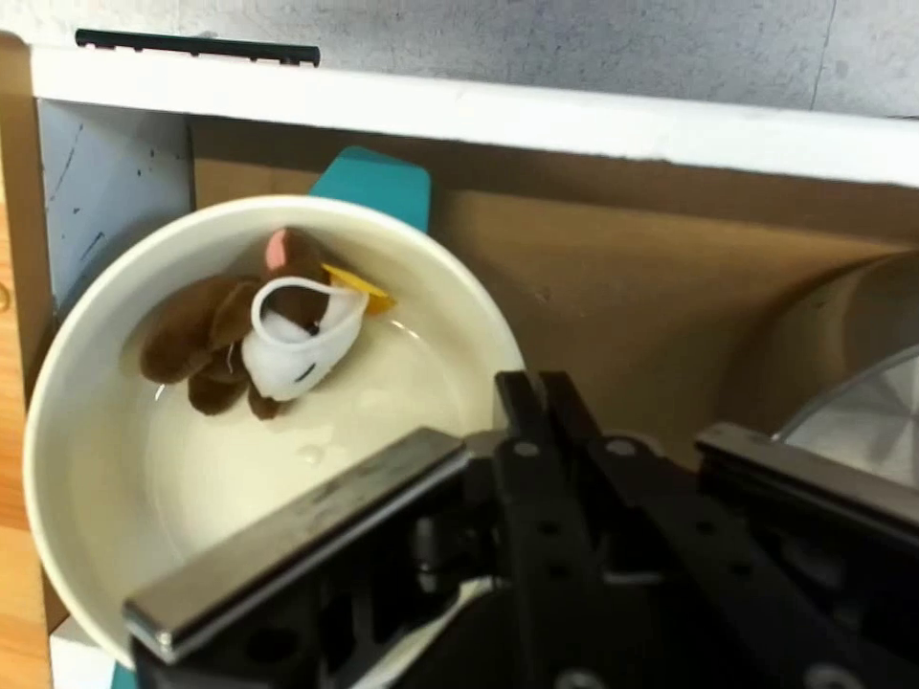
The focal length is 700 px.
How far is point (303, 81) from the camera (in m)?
0.156
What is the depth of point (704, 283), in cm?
22.3
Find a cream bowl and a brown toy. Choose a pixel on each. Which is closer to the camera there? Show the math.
Cream bowl: pixel (237, 489), depth ≈ 22.4 cm
Brown toy: pixel (304, 349), depth ≈ 19.4 cm
Compare the depths: 19.4 < 22.4
Closer to the camera: brown toy
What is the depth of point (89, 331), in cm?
17.9
